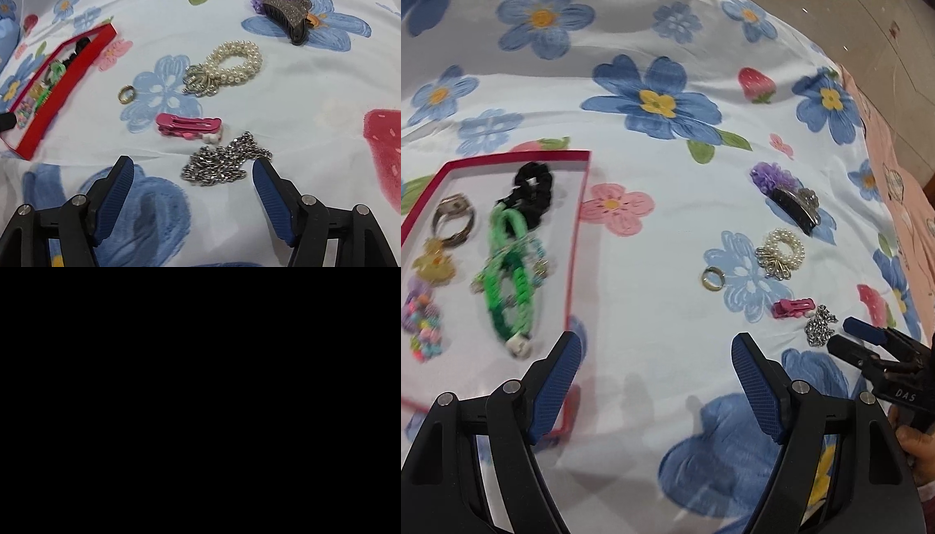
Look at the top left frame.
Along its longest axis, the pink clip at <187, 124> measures 2.2 in.
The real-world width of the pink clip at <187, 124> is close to 0.7 in.
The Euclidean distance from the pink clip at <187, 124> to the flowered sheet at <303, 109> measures 4.0 in.
